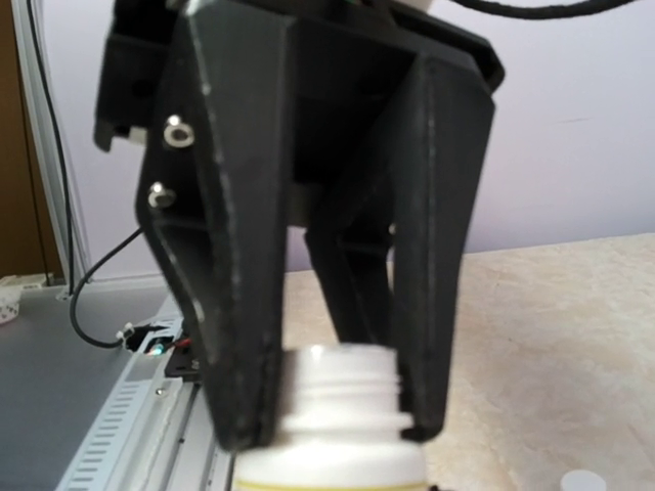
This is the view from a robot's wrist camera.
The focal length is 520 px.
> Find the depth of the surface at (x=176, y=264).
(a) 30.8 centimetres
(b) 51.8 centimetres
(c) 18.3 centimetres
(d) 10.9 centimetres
d
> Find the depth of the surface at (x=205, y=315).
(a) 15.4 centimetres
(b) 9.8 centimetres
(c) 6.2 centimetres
b
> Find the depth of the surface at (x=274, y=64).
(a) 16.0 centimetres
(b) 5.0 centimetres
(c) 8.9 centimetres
c
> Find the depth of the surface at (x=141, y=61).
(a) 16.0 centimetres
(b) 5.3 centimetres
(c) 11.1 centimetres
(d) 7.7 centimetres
c
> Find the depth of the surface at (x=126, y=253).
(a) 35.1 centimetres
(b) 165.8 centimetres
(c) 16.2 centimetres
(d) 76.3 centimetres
d
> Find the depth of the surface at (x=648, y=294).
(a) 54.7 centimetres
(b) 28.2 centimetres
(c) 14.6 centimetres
a
